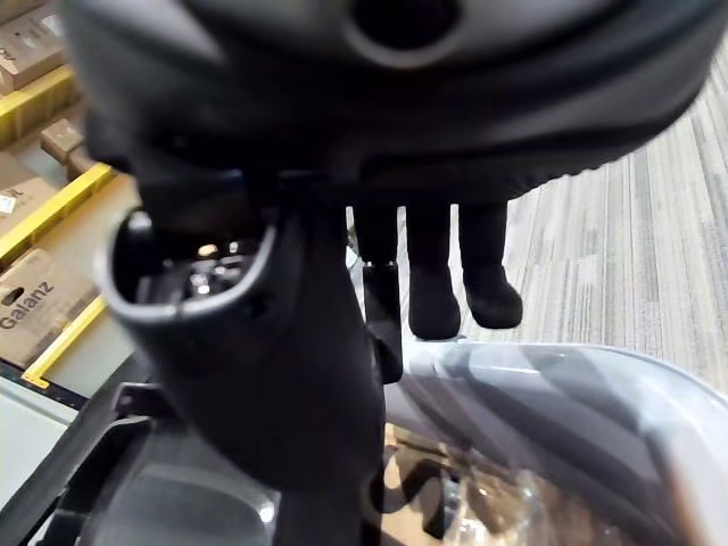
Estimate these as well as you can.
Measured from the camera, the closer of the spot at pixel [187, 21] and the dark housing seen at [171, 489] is the spot at pixel [187, 21].
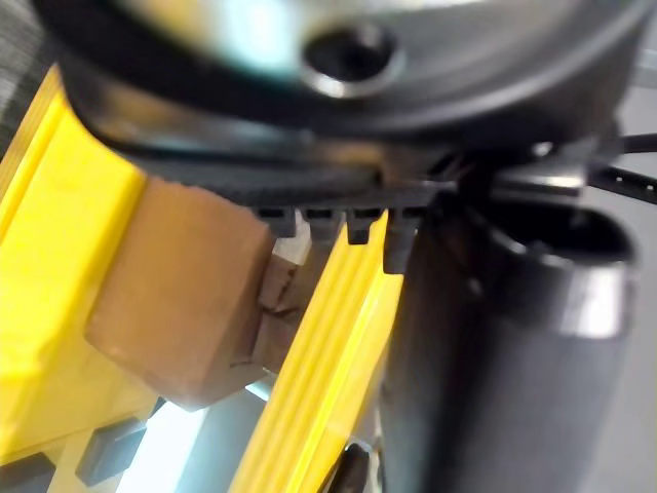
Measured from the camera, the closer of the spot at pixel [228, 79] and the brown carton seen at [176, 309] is the spot at pixel [228, 79].
